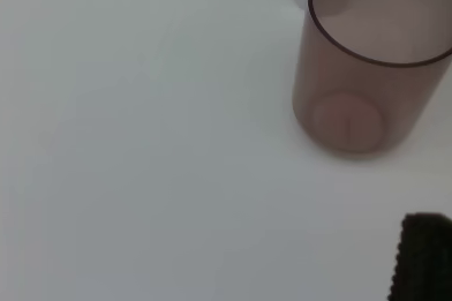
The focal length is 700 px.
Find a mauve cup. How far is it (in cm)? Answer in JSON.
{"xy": [386, 25], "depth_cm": 34.8}
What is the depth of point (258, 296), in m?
0.32
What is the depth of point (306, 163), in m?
0.36
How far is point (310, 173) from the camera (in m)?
0.36
